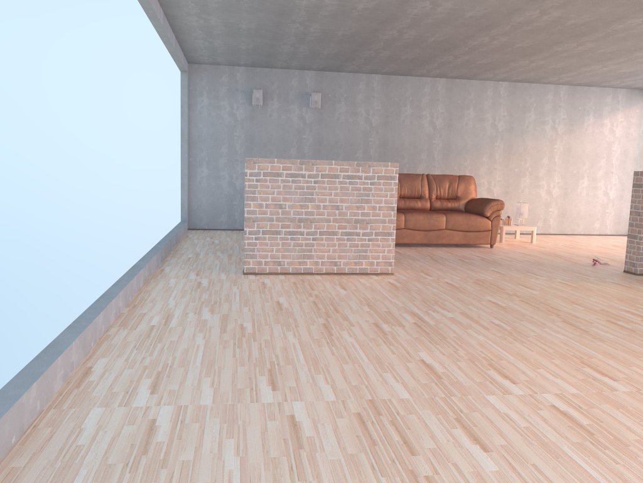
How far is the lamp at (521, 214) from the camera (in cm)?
836.3
